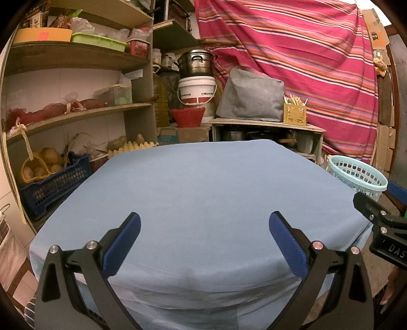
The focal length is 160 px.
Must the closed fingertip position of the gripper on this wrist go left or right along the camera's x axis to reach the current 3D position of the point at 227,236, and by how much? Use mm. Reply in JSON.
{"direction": "right", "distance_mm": 34}

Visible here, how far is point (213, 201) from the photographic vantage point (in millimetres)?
280

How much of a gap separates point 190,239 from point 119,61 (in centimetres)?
95.9

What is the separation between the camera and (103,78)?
718mm

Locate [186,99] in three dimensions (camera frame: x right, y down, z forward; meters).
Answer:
(-0.130, -0.514, 1.118)

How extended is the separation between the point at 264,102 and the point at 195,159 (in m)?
0.71

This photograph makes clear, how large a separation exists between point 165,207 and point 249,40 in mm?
1419

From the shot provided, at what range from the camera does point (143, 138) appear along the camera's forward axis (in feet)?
3.26

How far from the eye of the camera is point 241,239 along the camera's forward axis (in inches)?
7.53

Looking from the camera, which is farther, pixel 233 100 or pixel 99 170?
pixel 233 100

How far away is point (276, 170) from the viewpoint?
38.8 cm

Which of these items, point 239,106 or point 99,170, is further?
point 239,106

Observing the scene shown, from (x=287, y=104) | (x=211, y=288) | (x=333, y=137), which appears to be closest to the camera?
(x=211, y=288)

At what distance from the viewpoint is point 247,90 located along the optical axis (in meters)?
0.93

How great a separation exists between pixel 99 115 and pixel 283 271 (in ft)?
3.48

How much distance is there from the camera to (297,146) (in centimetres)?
96.9

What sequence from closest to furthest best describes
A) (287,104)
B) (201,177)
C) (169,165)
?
(201,177)
(169,165)
(287,104)

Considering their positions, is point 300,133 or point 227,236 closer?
point 227,236

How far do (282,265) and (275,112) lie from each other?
0.97 metres

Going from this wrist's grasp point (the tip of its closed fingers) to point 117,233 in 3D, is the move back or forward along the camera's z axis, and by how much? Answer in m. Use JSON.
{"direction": "back", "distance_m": 0.057}

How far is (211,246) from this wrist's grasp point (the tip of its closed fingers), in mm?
89

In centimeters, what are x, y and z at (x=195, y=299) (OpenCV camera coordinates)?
(-1.0, 15.6, 13.4)

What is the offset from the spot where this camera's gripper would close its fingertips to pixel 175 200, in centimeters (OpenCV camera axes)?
(-5.3, 2.9, 16.0)

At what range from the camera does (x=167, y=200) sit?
0.29m

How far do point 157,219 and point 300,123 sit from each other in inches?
38.11

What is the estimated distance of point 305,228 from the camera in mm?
189

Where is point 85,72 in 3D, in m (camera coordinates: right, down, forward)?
(-0.666, -0.533, 0.566)
